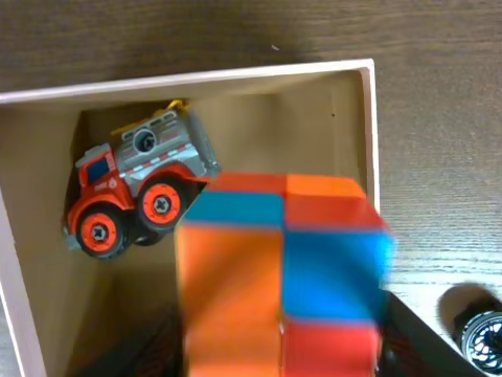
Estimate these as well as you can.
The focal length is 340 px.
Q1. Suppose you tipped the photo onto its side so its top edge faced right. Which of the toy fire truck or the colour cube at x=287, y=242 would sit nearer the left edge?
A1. the colour cube

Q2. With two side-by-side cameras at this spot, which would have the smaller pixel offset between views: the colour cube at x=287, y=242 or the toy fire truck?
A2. the toy fire truck

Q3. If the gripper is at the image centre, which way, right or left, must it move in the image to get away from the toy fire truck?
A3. right

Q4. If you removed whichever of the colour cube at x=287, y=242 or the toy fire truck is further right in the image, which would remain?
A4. the toy fire truck

